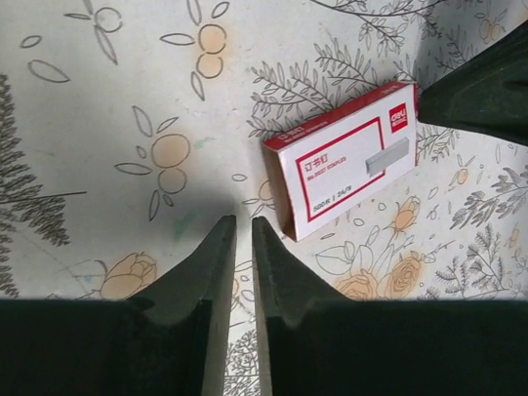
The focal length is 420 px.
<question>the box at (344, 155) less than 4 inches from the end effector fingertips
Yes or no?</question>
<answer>Yes.</answer>
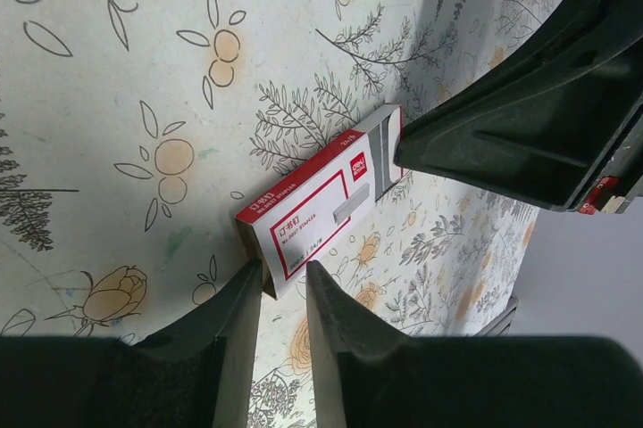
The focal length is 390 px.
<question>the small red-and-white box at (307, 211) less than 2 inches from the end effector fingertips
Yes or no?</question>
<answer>Yes.</answer>
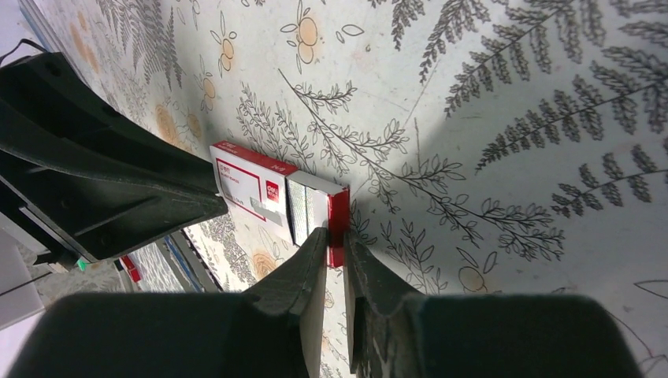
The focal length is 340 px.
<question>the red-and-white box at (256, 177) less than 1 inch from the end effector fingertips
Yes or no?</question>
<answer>No.</answer>
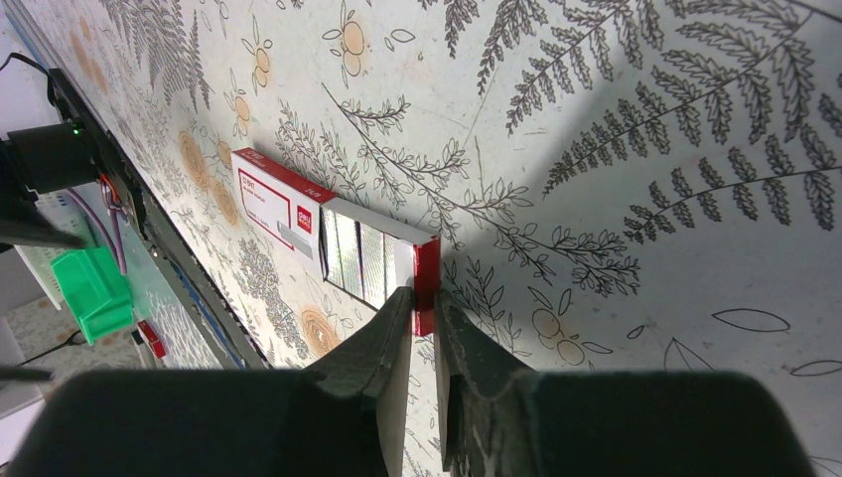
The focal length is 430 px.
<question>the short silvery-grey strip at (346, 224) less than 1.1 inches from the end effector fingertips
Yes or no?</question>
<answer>No.</answer>
